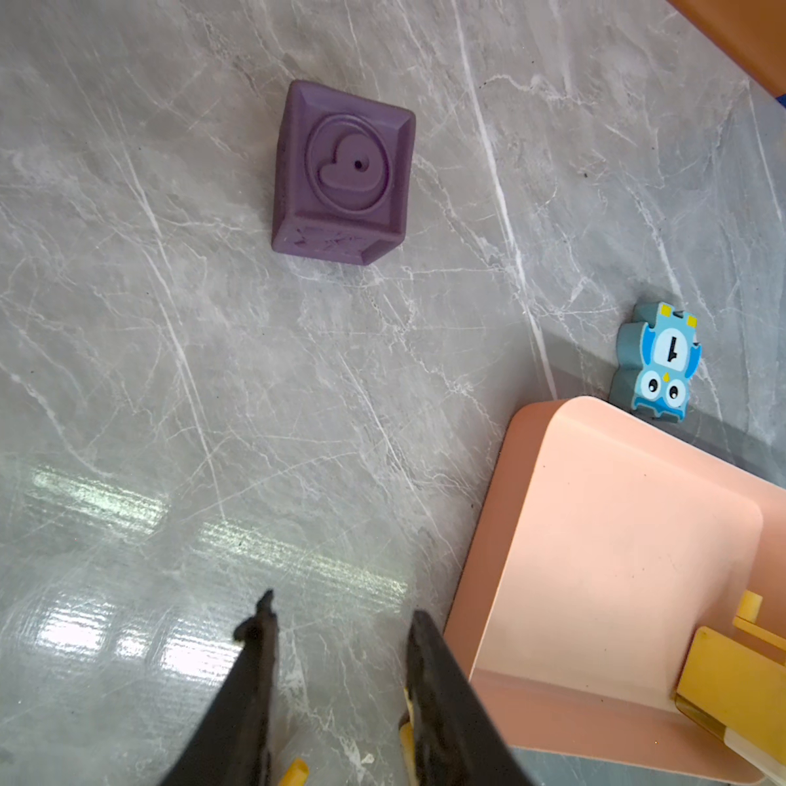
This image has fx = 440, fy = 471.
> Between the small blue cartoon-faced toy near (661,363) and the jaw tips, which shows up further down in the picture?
In the picture, the jaw tips appear further down.
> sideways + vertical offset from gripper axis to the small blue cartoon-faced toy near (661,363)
Go 20.7 cm right and 3.0 cm down.
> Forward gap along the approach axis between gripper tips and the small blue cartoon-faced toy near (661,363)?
Around 20.3 cm forward.
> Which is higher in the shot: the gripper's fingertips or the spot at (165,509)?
In the shot, the spot at (165,509) appears higher than the gripper's fingertips.
